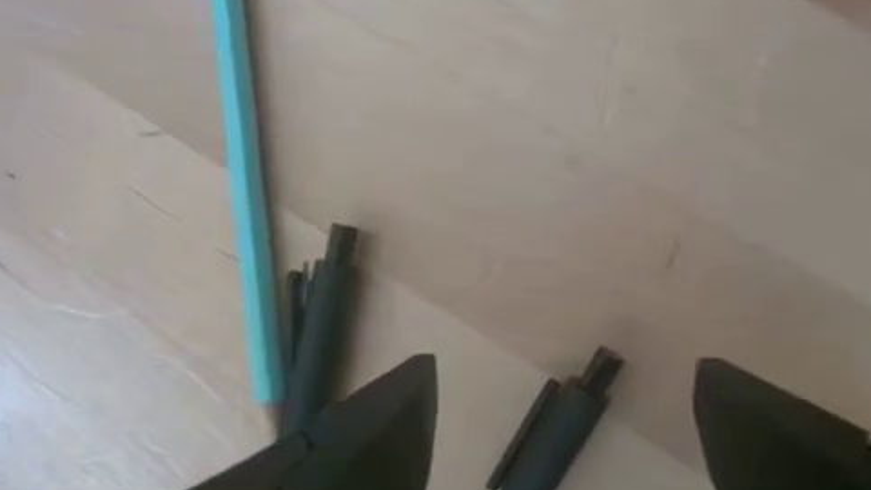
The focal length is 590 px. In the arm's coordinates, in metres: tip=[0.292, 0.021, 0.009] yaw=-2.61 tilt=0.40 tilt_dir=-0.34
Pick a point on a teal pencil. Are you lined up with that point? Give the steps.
Teal pencil: pixel (236, 80)
Where the gripper would land: (585, 375)
Offset right in the image ≈ -0.083 m
Offset up in the image ≈ 0.065 m
Image right, in the arm's axes = (cos(yaw), sin(yaw)) = (cos(-2.61), sin(-2.61)) = (-0.862, -0.507)
Image up, in the arm's axes = (-sin(yaw), cos(yaw)) = (0.507, -0.862)
Move = offset right × image right + offset up × image up = -0.083 × (-0.862, -0.507) + 0.065 × (0.507, -0.862) = (0.105, -0.014) m
Target = tip + move = (0.292, 0.021) + (0.105, -0.014) = (0.397, 0.007) m
Length of the move = √(0.105² + (-0.014)²) = 0.106 m
Lined up (within 0.02 m)? 0.106 ≥ 0.02, so no
